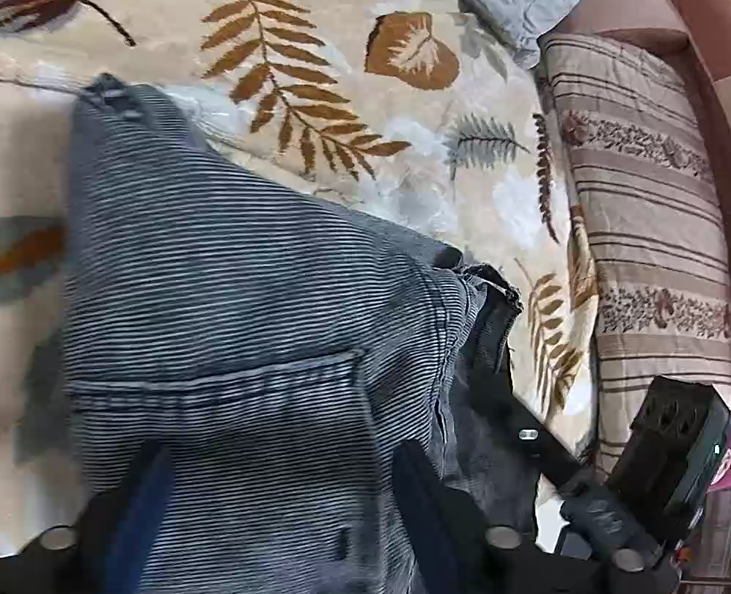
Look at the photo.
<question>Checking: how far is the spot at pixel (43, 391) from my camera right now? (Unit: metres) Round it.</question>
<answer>That's 0.12 metres.</answer>
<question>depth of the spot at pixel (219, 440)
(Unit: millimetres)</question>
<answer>It's 119 millimetres away.</answer>
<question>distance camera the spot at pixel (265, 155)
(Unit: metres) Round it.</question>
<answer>The depth is 0.22 metres.</answer>
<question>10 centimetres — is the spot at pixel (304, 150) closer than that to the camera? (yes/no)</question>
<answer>no</answer>
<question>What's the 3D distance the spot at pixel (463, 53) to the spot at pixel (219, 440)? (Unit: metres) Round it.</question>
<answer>~0.50 metres</answer>
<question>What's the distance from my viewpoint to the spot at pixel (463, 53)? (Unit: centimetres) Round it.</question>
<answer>I'd estimate 46 centimetres.</answer>
